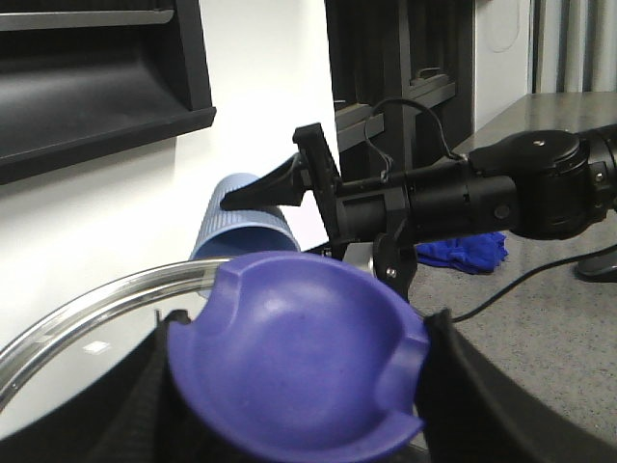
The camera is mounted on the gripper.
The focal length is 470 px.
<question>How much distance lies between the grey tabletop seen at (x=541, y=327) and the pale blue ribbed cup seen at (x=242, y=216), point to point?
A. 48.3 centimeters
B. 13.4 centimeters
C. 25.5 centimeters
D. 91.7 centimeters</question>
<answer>A</answer>
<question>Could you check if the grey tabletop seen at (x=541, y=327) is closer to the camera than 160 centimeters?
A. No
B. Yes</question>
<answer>B</answer>
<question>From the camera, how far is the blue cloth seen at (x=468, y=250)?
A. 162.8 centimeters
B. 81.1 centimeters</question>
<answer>B</answer>
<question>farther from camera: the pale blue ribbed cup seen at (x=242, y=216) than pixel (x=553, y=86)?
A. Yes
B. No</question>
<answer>B</answer>
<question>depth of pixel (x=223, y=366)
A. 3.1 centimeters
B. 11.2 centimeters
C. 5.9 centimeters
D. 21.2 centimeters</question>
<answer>B</answer>
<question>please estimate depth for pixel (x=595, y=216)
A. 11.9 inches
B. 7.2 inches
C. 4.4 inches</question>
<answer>A</answer>
